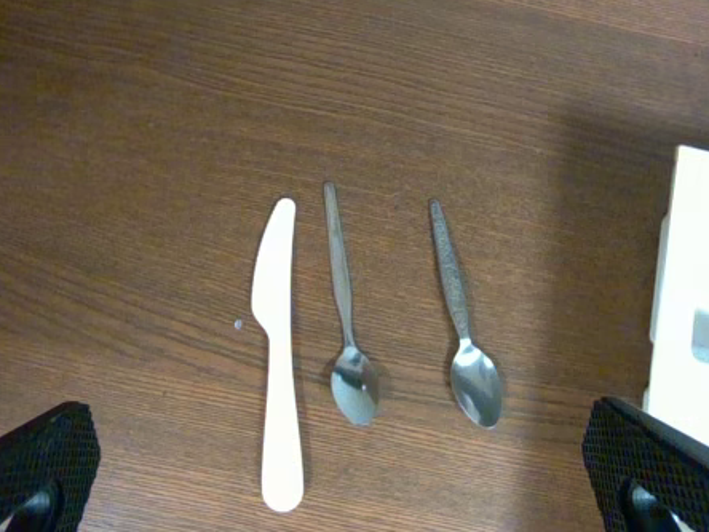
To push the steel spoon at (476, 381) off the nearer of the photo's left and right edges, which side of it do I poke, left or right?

Left.

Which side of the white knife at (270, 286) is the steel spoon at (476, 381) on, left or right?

Right.

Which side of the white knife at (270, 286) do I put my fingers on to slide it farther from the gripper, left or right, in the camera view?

Right.

